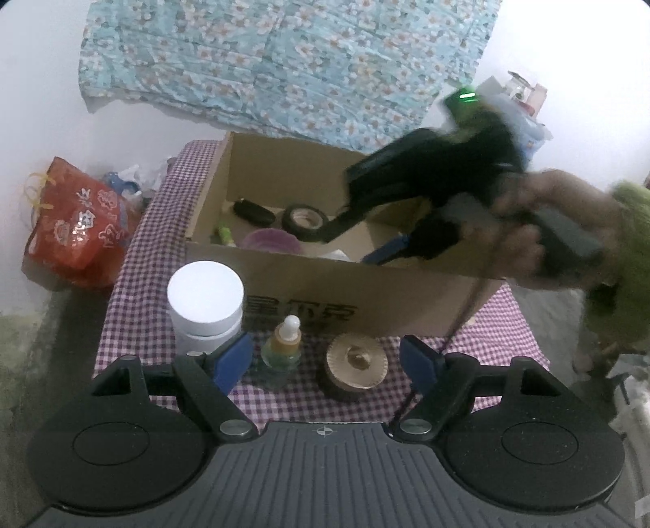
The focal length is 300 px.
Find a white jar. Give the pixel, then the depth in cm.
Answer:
(205, 309), 17.1 cm

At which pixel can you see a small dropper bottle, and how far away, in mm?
(284, 345), 202 mm

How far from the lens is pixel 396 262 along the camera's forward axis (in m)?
0.41

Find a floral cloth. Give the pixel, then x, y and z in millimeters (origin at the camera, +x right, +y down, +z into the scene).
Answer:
(284, 61), at (-125, -628, 767)

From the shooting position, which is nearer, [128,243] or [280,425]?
[280,425]

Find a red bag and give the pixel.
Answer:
(77,228)

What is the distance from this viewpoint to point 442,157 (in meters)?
0.19

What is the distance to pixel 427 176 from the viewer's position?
8.13 inches

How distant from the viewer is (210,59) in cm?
70.8

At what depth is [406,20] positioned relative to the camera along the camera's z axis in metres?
0.70

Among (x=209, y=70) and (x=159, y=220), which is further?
(x=209, y=70)

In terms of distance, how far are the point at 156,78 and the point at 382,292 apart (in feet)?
3.13

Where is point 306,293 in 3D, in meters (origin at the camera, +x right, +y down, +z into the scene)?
(-0.016, 0.020, 0.250)

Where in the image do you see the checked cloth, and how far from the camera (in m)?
[134,284], 0.273 m

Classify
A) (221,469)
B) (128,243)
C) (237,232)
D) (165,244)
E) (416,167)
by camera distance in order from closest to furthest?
1. (221,469)
2. (416,167)
3. (165,244)
4. (237,232)
5. (128,243)

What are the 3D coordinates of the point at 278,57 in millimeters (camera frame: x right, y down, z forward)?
(-143, -637, 754)

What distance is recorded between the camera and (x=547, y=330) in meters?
1.18

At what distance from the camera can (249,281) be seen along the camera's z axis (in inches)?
9.10

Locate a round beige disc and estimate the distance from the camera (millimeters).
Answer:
(356,362), 247 millimeters

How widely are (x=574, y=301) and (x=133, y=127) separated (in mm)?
2446

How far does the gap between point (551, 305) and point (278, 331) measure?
1.71 meters

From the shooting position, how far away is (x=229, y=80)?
77.8cm

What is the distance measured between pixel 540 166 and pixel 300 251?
1.48 meters
